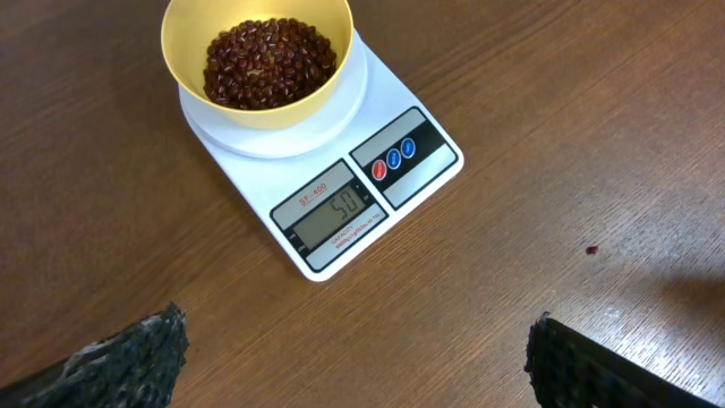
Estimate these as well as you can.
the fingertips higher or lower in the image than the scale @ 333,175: lower
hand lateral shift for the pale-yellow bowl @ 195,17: 11.4 centimetres left
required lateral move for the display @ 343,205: left
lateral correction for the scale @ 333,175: 2.1 centimetres left
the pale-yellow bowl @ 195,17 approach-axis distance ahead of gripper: 20.9 centimetres
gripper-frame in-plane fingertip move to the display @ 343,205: 1.4 centimetres left, 4.7 centimetres down
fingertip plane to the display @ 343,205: 17.1 centimetres
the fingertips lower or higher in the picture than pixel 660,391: higher
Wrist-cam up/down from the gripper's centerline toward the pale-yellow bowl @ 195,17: up
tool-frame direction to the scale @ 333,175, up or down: down
